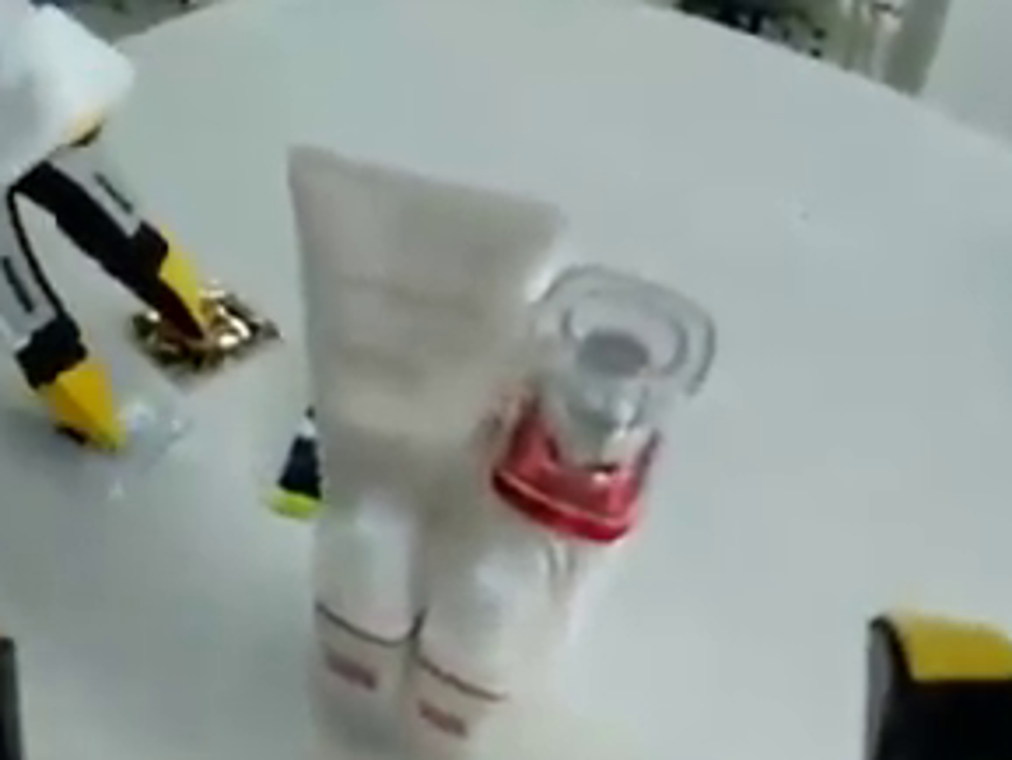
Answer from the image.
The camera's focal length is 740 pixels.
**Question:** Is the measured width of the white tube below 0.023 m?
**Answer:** No.

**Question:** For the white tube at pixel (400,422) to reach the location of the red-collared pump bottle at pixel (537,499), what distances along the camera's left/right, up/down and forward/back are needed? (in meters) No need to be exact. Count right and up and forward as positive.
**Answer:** 0.03, -0.02, -0.01

